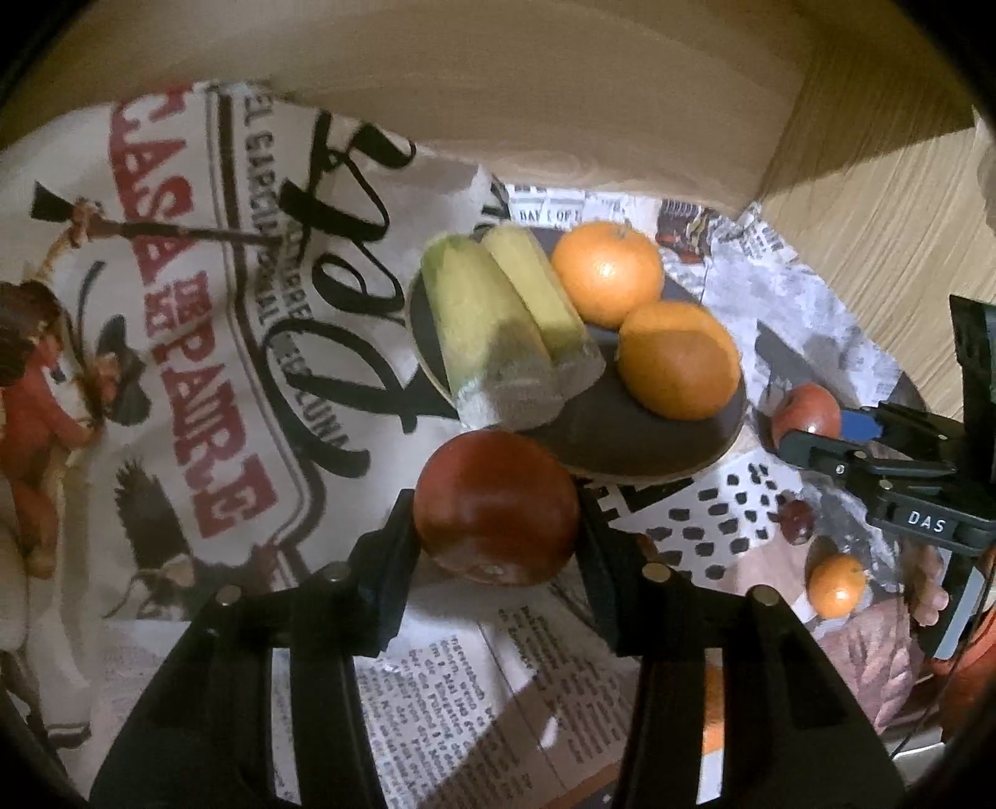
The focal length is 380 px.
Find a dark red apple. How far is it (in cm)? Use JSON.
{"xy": [496, 509], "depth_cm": 8.9}
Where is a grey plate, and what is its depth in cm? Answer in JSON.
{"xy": [603, 436], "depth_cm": 16.4}
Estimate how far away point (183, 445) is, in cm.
12.9
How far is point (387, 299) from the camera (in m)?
0.214
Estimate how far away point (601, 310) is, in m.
0.193
